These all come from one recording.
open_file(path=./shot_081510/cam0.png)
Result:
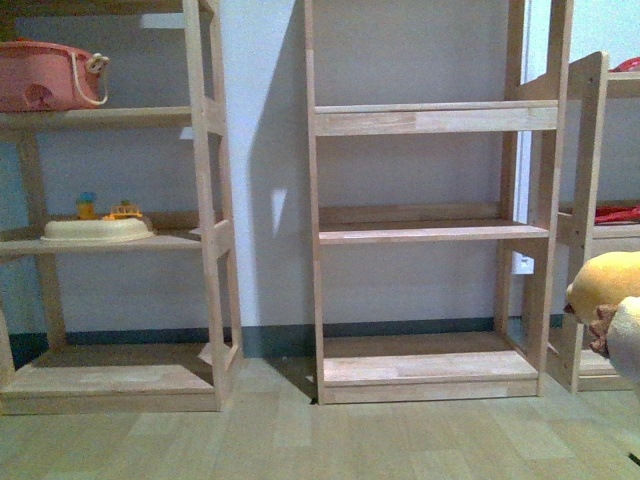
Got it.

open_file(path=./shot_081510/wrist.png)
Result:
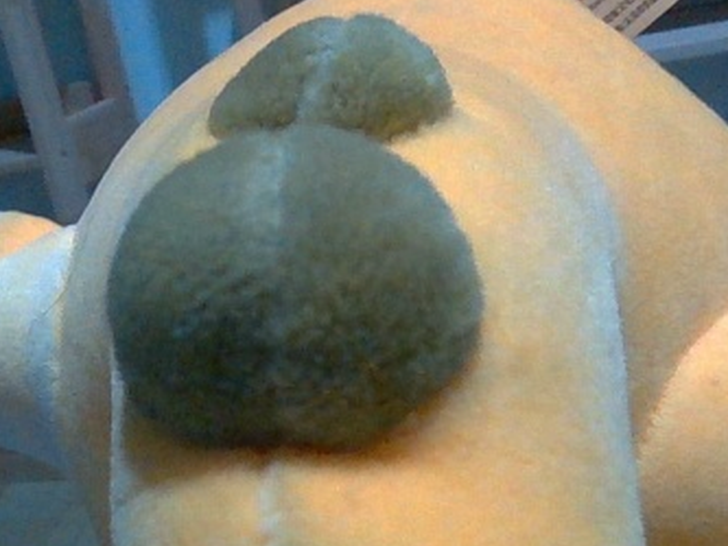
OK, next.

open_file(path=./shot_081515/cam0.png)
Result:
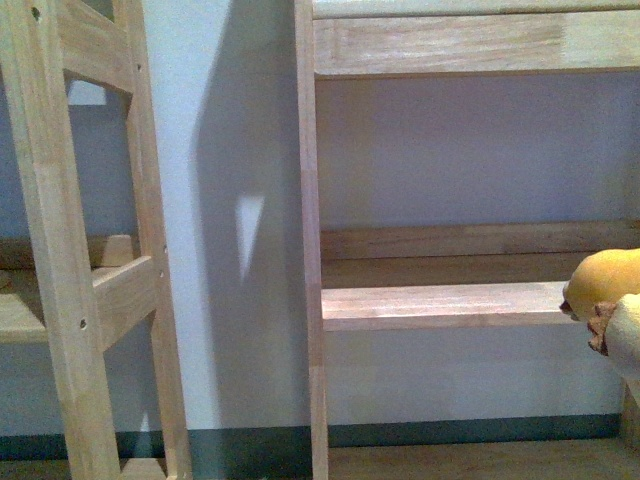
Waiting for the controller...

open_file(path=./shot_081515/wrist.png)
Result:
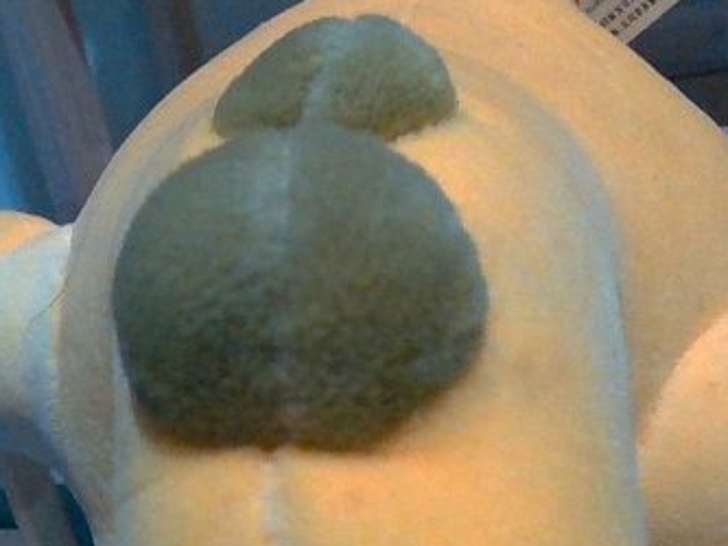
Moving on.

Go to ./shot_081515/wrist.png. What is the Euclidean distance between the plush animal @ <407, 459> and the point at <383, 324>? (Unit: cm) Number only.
1.1
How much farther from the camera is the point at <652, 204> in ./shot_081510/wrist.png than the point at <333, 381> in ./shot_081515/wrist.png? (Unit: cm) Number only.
5.7
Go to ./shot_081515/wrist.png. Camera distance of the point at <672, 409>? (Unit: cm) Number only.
12.2
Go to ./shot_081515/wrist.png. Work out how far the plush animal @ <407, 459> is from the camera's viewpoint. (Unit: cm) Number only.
6.6
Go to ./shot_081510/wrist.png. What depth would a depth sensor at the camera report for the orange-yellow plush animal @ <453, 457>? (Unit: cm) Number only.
7.0
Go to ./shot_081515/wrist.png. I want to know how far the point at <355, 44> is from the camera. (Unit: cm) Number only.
7.7
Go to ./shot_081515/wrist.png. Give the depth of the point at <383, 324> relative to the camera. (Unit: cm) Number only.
6.3
